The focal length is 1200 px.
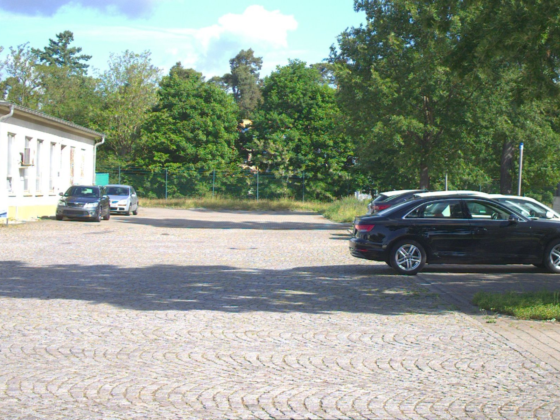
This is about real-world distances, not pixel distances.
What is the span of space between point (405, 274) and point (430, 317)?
7044 mm

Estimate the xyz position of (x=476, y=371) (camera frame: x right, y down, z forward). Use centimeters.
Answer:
(168, 137, 1024)

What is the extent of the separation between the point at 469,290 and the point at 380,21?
1000 inches

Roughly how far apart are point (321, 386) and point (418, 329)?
13.7 feet

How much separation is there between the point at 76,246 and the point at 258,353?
20352mm

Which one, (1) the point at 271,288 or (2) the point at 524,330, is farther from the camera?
(1) the point at 271,288

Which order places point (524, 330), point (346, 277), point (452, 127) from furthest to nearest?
point (452, 127) → point (346, 277) → point (524, 330)

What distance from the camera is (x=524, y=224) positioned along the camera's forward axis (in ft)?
71.1

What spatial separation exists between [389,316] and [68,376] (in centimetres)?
587

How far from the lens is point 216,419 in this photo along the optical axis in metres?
7.83

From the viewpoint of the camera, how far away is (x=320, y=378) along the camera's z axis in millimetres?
9680

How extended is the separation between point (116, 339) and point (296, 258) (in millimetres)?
14749

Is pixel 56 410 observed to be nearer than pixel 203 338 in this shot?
Yes

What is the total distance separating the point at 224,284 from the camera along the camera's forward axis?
1953 centimetres

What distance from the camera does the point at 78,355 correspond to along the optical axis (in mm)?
10701

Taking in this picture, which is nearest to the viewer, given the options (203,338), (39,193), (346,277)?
(203,338)

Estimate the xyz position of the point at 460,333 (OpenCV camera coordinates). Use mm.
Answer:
(1935, 1322, 12870)

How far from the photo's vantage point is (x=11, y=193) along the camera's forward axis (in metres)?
40.7

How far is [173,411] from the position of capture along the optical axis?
820 cm

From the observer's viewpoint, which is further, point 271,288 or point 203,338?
point 271,288

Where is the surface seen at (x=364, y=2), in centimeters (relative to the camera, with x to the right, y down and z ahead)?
(302, -734, 4257)

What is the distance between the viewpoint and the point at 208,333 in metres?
12.4

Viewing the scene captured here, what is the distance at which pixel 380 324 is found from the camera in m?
13.6
